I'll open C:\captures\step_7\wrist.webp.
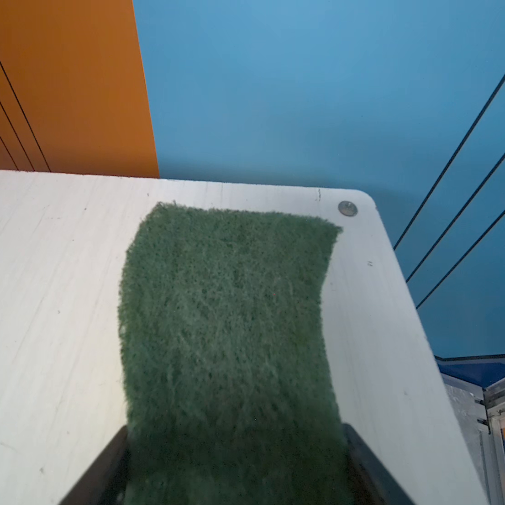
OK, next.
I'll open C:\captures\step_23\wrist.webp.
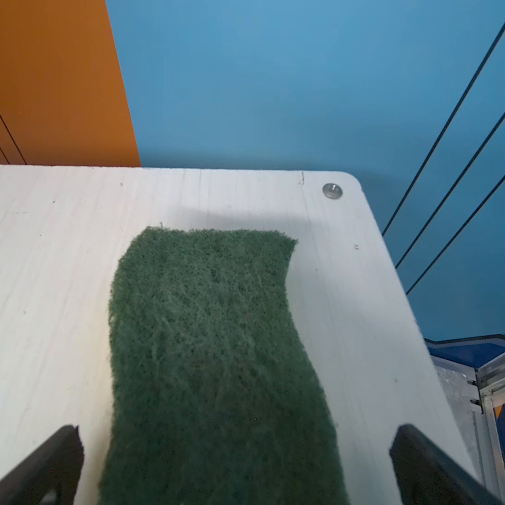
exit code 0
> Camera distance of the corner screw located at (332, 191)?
About 18.9 cm from the camera.
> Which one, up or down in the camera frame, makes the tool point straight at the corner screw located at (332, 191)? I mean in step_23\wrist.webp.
In the picture, up.
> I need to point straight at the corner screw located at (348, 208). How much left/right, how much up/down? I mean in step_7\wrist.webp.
Move 7.1 cm right and 2.9 cm up.
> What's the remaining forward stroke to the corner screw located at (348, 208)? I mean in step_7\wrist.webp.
About 13.0 cm, forward only.
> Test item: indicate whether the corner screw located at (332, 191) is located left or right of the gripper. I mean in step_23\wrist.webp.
My answer: right.
